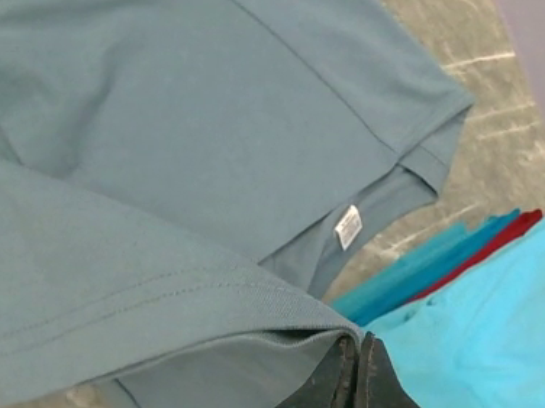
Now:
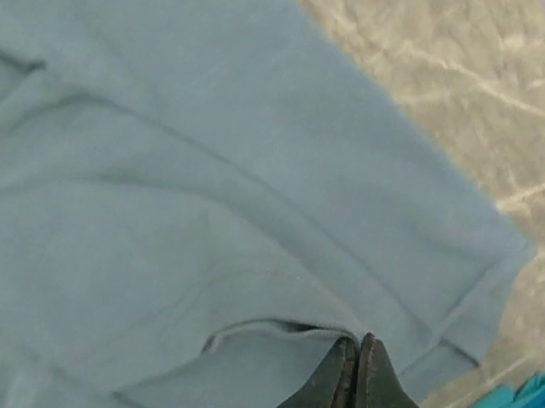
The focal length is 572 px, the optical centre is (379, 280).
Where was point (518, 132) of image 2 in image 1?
[449, 13]
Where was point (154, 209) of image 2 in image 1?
[172, 21]
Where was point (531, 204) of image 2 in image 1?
[465, 73]
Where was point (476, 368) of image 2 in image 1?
[432, 201]
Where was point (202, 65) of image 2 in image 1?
out of view
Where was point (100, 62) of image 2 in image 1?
out of view
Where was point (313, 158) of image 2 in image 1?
[289, 6]
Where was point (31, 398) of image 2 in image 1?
[78, 156]
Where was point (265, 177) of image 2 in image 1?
[253, 14]
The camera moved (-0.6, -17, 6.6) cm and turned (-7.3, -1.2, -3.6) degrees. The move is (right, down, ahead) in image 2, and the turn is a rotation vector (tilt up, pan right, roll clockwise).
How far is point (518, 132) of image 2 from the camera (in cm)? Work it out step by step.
Same point in image 1: (449, 13)
Lens distortion: small
Corrected for the turn = (449, 13) rotated by (7.3, 1.2, 3.6) degrees = (487, -77)
Parallax in y = -77 - 132 = -209 px
Pixels from centre = -77 - 280 = -357 px
Depth = (focal length * move down - pixels from centre * move ahead) / parallax = (572 * (-17) - (-357) * 6.6) / (-209) = (-9724 - (-2356.2)) / (-209) = -7367.8 / (-209) = 35.3 cm
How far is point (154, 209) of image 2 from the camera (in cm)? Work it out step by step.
Same point in image 1: (172, 21)
Lens distortion: small
Corrected for the turn = (172, 21) rotated by (7.3, 1.2, 3.6) degrees = (191, -84)
Parallax in y = -84 - 209 = -293 px
Pixels from centre = -84 - 280 = -364 px
Depth = (focal length * move down - pixels from centre * move ahead) / parallax = (572 * (-17) - (-364) * 6.6) / (-293) = (-9724 - (-2402.4)) / (-293) = -7321.6 / (-293) = 25.0 cm
